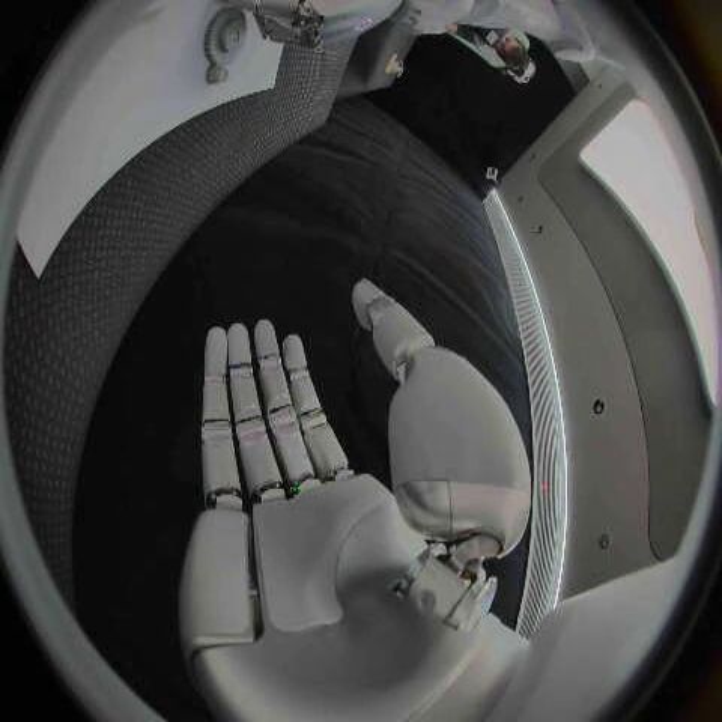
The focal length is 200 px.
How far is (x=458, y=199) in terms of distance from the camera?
1.64 metres

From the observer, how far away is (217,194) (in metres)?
0.24

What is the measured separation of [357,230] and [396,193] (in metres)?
0.54

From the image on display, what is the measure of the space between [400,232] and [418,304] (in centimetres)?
34.7

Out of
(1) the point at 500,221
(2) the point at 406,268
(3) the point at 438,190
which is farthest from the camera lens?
(1) the point at 500,221

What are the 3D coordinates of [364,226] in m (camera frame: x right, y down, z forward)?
(0.037, -0.466, 0.801)

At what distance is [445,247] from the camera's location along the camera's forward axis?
1.12m

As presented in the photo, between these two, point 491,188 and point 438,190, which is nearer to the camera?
point 438,190

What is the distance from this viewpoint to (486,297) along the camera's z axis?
3.925 feet

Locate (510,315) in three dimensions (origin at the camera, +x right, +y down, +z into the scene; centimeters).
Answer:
(127.3, -30.0, 136.5)

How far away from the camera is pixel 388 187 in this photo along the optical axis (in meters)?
1.03

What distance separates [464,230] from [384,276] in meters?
1.17

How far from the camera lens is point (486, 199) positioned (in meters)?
2.27

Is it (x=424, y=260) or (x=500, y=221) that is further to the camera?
(x=500, y=221)

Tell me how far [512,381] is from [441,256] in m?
0.75

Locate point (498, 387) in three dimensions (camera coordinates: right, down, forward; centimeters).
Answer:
(76.1, 11.5, 92.0)

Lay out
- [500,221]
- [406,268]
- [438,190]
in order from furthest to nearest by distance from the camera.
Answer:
[500,221] > [438,190] > [406,268]

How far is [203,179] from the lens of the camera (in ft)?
0.63

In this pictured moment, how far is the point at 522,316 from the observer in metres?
1.41

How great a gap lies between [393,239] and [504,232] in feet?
6.66

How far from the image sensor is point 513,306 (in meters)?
1.49

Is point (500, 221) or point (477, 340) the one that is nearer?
point (477, 340)

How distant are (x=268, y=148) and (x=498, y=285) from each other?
5.883 ft
